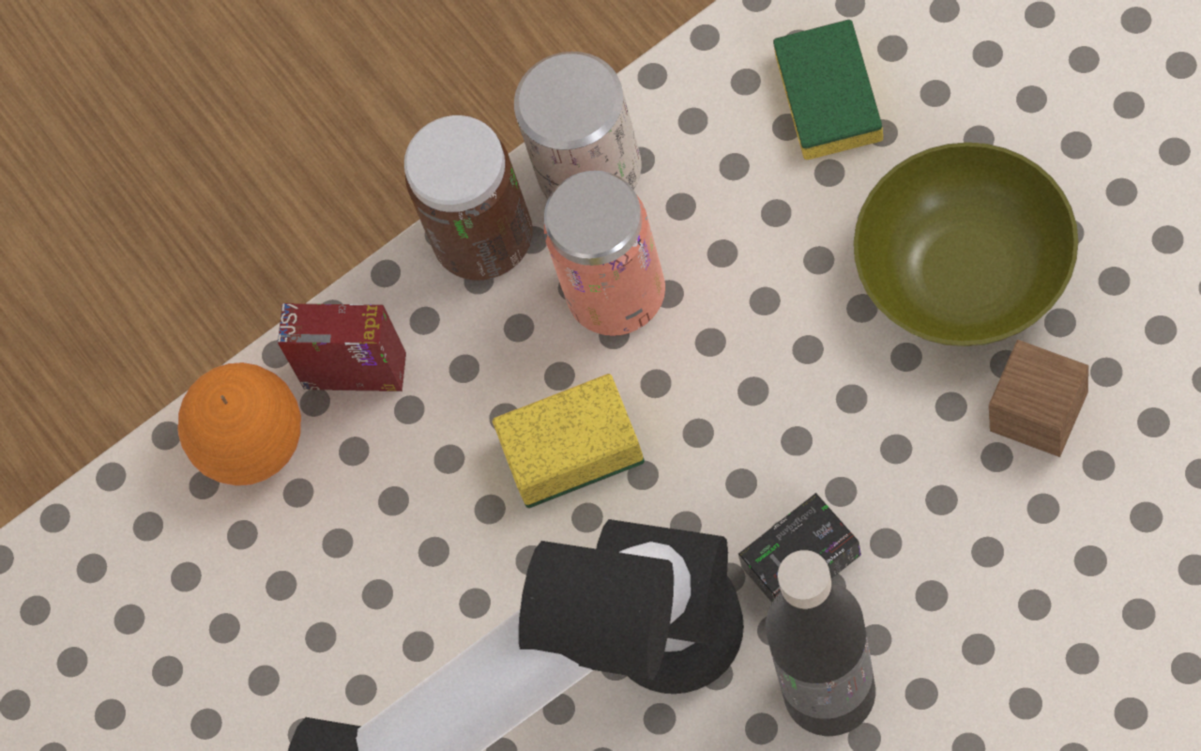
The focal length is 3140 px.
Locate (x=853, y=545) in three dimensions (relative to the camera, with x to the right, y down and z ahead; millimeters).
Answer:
(164, 111, 2041)

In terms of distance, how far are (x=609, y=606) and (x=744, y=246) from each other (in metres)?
0.477

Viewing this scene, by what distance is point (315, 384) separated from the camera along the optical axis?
7.072 feet

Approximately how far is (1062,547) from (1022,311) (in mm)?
165

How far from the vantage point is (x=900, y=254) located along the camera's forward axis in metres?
2.137

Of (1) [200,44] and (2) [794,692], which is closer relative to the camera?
(2) [794,692]

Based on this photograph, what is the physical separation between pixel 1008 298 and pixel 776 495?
0.680ft

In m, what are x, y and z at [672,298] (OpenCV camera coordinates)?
(0.049, -0.053, 2.157)

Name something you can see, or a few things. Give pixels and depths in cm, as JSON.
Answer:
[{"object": "can", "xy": [575, 120], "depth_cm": 209.6}, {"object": "bottle", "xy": [819, 648], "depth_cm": 187.9}]

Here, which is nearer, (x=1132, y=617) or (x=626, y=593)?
(x=626, y=593)

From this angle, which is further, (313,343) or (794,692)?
(313,343)

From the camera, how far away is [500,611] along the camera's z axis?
208.5cm

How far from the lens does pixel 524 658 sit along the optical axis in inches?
69.84

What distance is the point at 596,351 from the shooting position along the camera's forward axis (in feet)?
7.051

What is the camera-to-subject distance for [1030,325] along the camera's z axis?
6.772ft

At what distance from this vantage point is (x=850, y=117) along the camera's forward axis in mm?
2165

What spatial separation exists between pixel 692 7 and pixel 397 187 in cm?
36.1

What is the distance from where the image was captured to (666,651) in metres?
2.022
